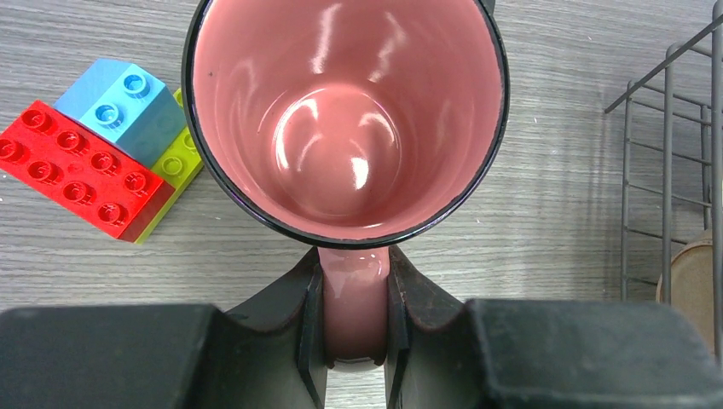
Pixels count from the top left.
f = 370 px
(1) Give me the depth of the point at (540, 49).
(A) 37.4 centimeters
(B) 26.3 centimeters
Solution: (B) 26.3 centimeters
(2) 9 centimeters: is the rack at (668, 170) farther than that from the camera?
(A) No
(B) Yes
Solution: (B) Yes
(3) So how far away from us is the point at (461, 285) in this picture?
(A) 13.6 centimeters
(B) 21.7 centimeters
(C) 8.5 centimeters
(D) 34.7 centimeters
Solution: (B) 21.7 centimeters
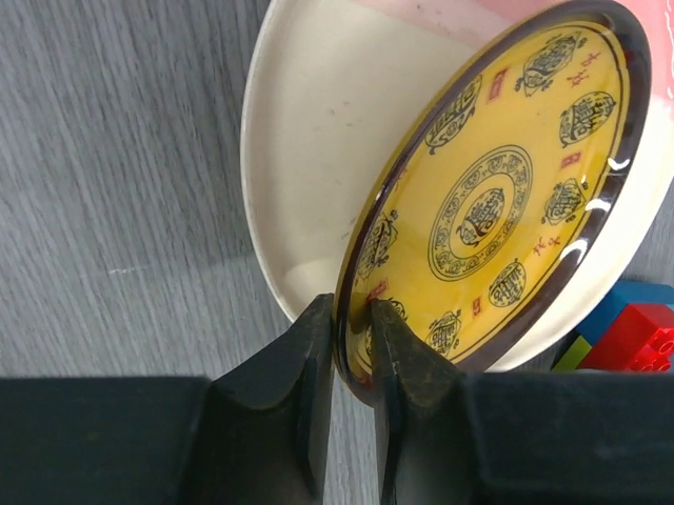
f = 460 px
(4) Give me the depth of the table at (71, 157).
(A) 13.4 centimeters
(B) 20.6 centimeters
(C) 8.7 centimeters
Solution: (A) 13.4 centimeters
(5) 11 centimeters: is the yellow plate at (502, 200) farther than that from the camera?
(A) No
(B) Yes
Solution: (B) Yes
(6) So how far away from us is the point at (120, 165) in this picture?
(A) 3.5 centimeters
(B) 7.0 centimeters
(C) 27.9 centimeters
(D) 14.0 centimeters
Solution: (D) 14.0 centimeters
